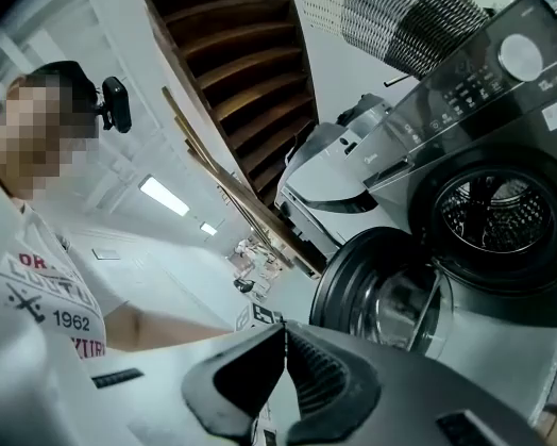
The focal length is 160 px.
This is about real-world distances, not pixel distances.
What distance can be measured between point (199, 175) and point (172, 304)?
6.799ft

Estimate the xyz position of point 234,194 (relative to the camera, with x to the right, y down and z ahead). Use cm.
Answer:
(-48.6, -32.0, 175.2)

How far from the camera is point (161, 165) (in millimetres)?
1792

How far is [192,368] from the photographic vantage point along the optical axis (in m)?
0.05

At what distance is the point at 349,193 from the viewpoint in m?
0.73

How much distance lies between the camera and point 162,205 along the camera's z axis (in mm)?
2257

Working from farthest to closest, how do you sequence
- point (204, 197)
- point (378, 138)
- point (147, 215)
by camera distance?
point (204, 197) → point (147, 215) → point (378, 138)

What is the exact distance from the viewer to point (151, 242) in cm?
181.1

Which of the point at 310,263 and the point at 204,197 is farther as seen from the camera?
the point at 204,197

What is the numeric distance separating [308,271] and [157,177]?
239.4cm

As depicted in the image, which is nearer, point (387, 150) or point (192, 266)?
point (387, 150)

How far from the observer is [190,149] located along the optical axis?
175.2 cm

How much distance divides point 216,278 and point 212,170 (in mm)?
1893

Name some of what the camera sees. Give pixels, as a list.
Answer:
- dark front-loading washing machine (502, 177)
- drum (496, 216)

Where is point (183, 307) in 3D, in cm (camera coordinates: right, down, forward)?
(-89.8, 75.2, 125.4)

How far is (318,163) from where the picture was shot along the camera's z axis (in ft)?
2.46

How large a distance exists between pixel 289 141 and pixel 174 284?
1988 mm

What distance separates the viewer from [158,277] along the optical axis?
134.7 cm
